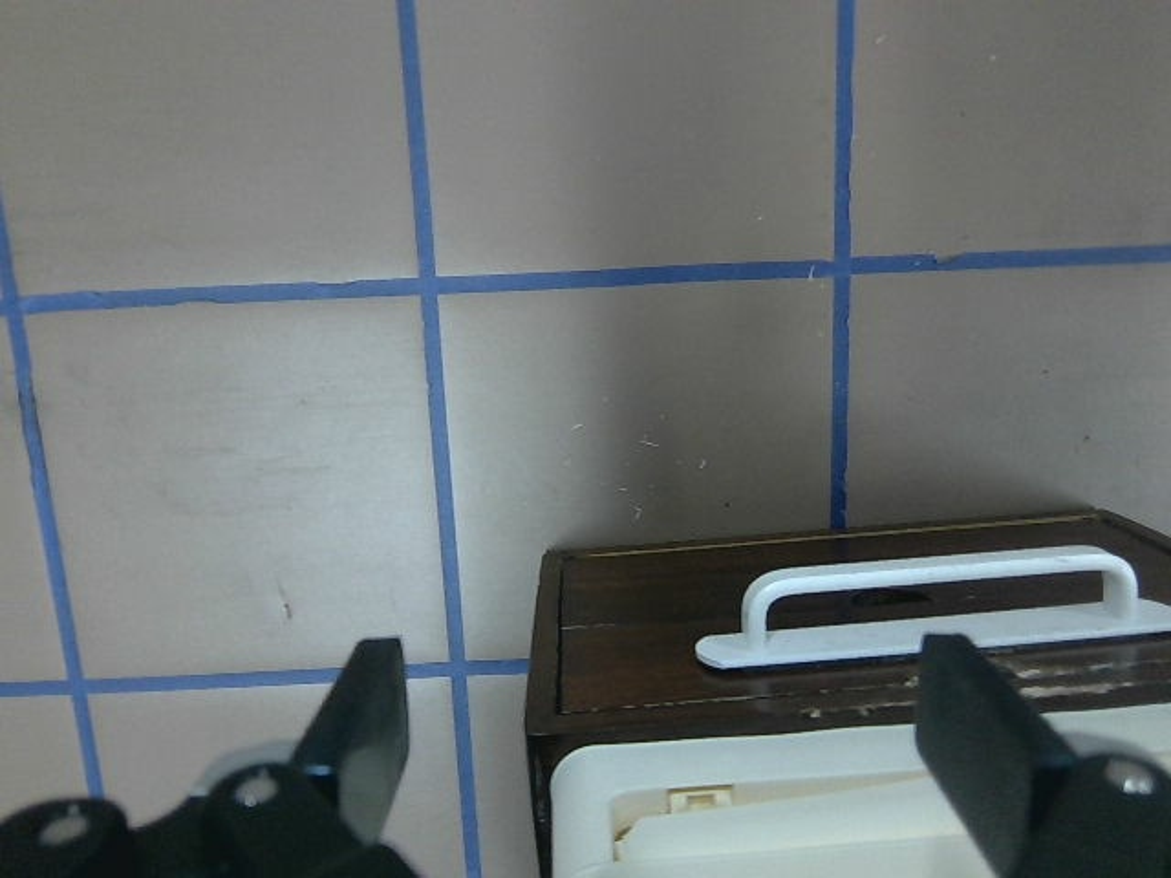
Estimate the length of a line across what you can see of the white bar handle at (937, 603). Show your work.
Actual size ≈ 16.5 cm
Endpoints: (741, 619), (1137, 587)
Apparent size = sqrt((1137 - 741)^2 + (619 - 587)^2) = 397 px
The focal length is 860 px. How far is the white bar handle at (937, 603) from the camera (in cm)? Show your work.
Distance = focal length * actual size / apparent size = 860 * 16.5 / 397 = 35.7 cm
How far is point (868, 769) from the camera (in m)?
0.294
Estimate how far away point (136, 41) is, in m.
0.465
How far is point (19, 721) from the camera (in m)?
0.538
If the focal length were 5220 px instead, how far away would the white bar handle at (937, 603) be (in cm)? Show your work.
Distance = focal length * actual size / apparent size = 5220 * 16.5 / 397 = 217.0 cm
